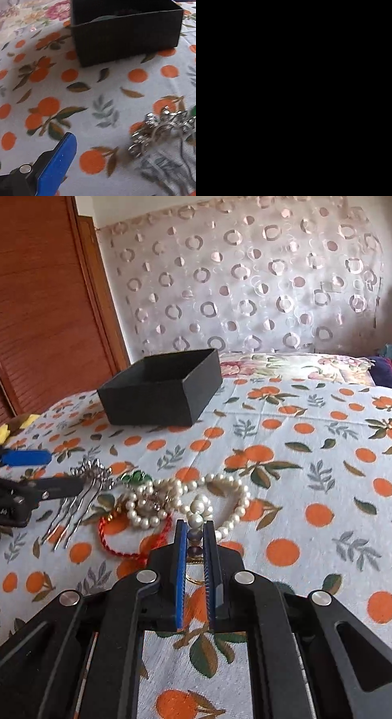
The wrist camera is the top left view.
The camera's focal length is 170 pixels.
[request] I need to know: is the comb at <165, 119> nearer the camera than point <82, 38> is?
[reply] yes
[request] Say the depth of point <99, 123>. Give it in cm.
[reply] 15.3 cm
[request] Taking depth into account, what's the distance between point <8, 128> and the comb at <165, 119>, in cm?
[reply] 16.0 cm
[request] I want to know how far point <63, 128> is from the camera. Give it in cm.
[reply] 15.6 cm
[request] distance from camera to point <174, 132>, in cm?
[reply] 13.3 cm
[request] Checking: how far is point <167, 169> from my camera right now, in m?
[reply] 0.116 m
